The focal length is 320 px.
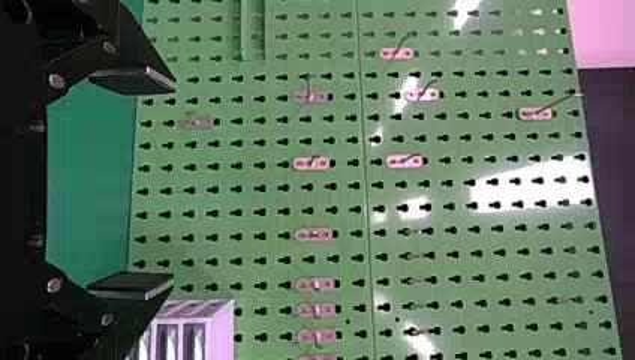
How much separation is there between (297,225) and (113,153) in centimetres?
38.8

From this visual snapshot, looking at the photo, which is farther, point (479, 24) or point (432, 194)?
point (479, 24)

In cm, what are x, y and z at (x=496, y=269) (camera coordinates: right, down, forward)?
(37.4, 18.1, 66.8)

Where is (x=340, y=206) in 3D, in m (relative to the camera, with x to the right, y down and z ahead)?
(0.051, 0.050, 0.682)

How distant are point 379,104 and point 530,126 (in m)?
0.339

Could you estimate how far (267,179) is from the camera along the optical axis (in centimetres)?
69.0

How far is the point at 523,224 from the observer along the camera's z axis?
0.681 meters

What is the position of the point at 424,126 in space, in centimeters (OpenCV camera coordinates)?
(23.7, -12.2, 70.9)

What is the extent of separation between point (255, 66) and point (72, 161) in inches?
15.77

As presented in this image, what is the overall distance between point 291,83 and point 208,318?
1.637 ft

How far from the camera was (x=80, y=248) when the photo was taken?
532mm

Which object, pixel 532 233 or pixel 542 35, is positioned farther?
pixel 542 35

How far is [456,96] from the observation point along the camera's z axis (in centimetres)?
72.1

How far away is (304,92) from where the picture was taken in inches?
28.31

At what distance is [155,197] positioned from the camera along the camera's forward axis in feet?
2.236

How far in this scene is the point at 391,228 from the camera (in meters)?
0.677

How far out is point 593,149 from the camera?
2.473 ft

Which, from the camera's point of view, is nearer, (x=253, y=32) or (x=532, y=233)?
(x=532, y=233)

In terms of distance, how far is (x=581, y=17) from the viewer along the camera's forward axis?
0.873 meters

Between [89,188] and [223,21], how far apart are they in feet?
1.513

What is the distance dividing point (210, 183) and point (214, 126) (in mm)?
126
